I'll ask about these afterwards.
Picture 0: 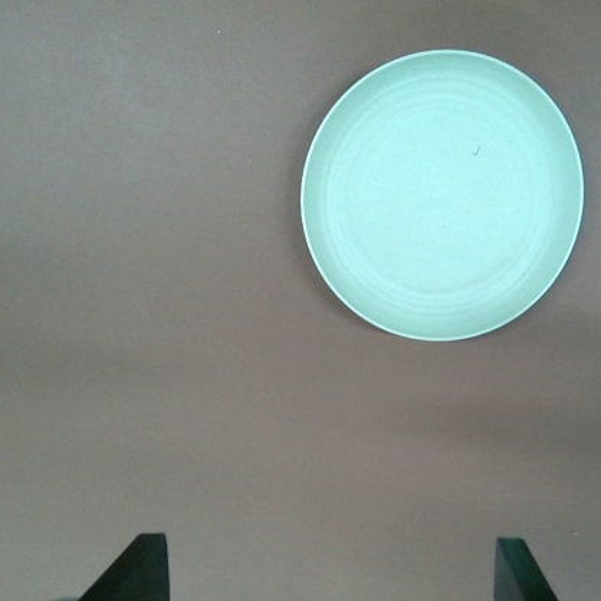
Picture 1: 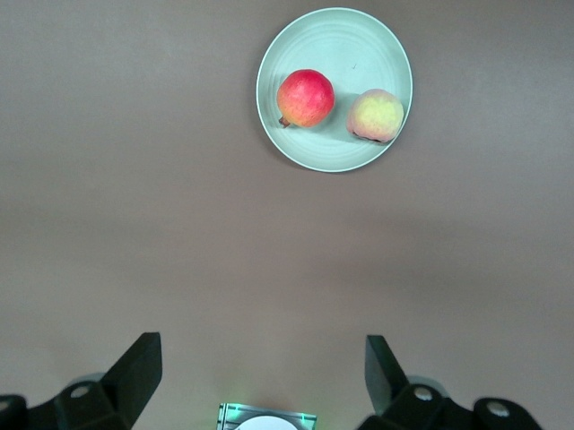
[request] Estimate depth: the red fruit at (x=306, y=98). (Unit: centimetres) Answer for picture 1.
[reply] approximately 45.5cm
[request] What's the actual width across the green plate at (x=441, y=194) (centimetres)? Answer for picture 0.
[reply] approximately 22.6cm
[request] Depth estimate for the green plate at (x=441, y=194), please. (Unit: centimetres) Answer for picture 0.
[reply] approximately 46.0cm
